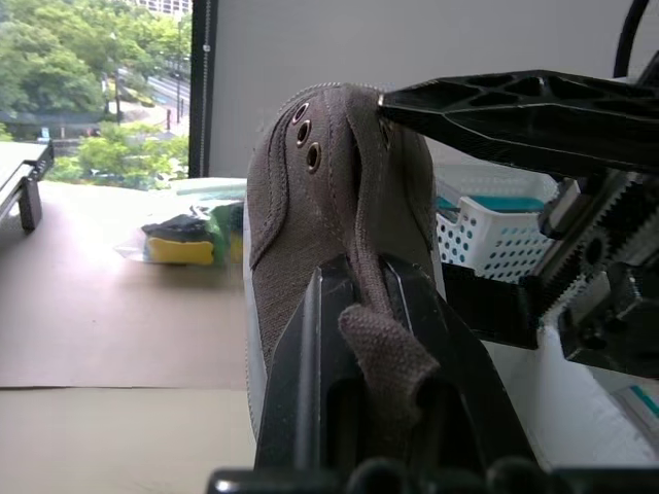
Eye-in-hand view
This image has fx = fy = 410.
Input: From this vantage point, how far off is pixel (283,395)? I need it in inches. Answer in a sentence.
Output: Relative to the camera, pixel (283,395) sits at a depth of 2.4 in.
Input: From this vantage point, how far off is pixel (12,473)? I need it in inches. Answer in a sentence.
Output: Relative to the camera, pixel (12,473) sits at a depth of 9.4 in.
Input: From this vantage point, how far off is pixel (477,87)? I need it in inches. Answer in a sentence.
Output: Relative to the camera, pixel (477,87) sits at a depth of 3.9 in.
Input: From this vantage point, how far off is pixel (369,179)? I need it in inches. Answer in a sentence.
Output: Relative to the camera, pixel (369,179) sits at a depth of 3.9 in.
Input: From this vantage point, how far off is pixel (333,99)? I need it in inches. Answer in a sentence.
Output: Relative to the camera, pixel (333,99) sits at a depth of 4.3 in.
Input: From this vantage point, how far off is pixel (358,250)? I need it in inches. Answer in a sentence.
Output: Relative to the camera, pixel (358,250) sits at a depth of 3.5 in.
